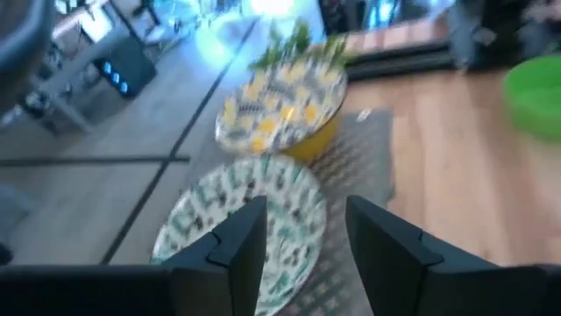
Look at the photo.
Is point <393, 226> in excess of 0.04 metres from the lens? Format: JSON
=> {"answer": true}
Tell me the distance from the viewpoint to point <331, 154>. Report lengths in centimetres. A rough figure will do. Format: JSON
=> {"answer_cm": 26}
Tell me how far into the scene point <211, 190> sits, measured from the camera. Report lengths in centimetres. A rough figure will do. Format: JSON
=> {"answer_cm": 22}
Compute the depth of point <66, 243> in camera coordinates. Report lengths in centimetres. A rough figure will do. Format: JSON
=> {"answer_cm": 184}
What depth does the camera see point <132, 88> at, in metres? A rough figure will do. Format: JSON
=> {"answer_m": 3.05}
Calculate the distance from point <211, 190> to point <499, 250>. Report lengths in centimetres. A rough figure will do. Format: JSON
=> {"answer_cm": 29}
